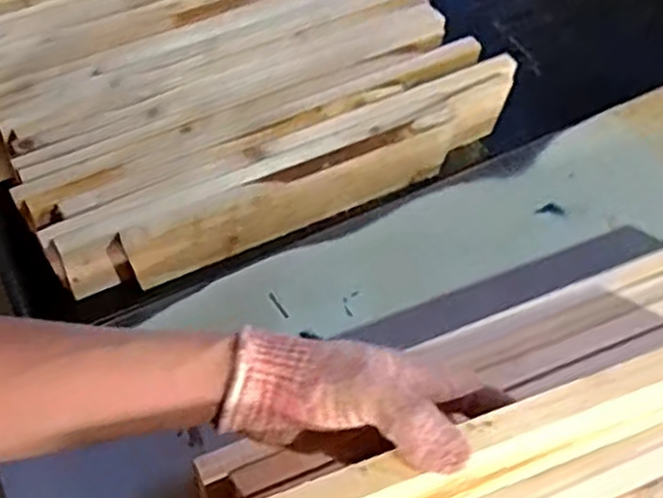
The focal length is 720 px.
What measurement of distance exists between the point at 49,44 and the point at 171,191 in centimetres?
25.8

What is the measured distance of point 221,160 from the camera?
0.677m

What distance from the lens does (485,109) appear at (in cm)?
79.5

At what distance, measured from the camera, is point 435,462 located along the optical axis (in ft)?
1.220

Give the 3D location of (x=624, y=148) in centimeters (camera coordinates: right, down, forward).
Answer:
(30.7, -10.5, 82.1)

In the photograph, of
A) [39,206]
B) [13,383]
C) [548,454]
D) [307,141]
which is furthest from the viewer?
[307,141]

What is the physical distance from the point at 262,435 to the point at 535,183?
0.479 metres

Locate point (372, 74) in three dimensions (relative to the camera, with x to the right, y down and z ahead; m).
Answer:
(0.039, -0.181, 0.776)

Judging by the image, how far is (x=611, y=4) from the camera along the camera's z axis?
1099 millimetres

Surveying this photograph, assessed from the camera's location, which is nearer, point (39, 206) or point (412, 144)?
point (39, 206)

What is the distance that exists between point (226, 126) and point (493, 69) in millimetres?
296

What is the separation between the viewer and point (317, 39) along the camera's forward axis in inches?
31.70

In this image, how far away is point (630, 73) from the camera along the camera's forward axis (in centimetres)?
110.7

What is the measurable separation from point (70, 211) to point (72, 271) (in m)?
0.054

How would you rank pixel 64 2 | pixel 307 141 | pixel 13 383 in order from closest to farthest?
pixel 13 383 < pixel 307 141 < pixel 64 2

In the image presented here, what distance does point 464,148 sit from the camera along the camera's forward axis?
0.837 m

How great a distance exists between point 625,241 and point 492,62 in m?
0.231

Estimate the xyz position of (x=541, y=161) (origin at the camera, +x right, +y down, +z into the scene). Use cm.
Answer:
(21.8, -9.2, 80.6)

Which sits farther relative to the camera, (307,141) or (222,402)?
(307,141)

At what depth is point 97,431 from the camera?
393 millimetres

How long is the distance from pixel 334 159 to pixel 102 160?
220 millimetres

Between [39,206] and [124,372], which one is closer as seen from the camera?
[124,372]

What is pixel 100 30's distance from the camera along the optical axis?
2.560ft
